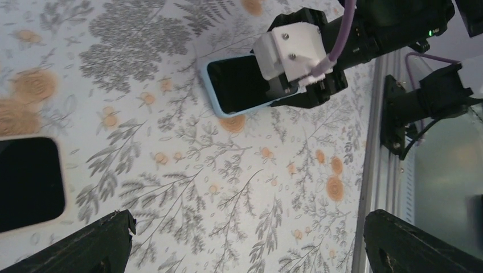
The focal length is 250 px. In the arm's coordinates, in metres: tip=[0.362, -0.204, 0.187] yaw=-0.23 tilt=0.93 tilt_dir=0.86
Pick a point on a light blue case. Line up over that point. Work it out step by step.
Light blue case: pixel (222, 115)
Where the gripper would land: (153, 226)
Gap right in the picture ~ 0.066 m
Gap up in the picture ~ 0.130 m
Picture right, in the arm's axes = (cos(yaw), sin(yaw)) = (cos(-0.23), sin(-0.23)) = (0.974, -0.228)
Picture up, in the arm's axes = (-sin(yaw), cos(yaw)) = (0.228, 0.974)
Move = gap right * picture right + gap up * picture up = 0.066 * (0.974, -0.228) + 0.130 * (0.228, 0.974) = (0.094, 0.112) m
Goal = tip + move = (0.362, -0.204) + (0.094, 0.112) = (0.456, -0.092) m
Distance to move = sqrt(0.094**2 + 0.112**2) = 0.146 m
Lined up before moving (within 0.02 m)? 0.146 >= 0.02, so no
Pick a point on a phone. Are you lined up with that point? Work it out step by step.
Phone: pixel (240, 92)
Where the gripper would land: (153, 226)
Gap right in the picture ~ 0.089 m
Gap up in the picture ~ 0.166 m
Picture right, in the arm's axes = (cos(yaw), sin(yaw)) = (cos(-0.23), sin(-0.23)) = (0.974, -0.228)
Picture up, in the arm's axes = (-sin(yaw), cos(yaw)) = (0.228, 0.974)
Move = gap right * picture right + gap up * picture up = 0.089 * (0.974, -0.228) + 0.166 * (0.228, 0.974) = (0.125, 0.141) m
Goal = tip + move = (0.362, -0.204) + (0.125, 0.141) = (0.487, -0.063) m
Distance to move = sqrt(0.125**2 + 0.141**2) = 0.188 m
Lined up (within 0.02 m)? 0.188 >= 0.02, so no
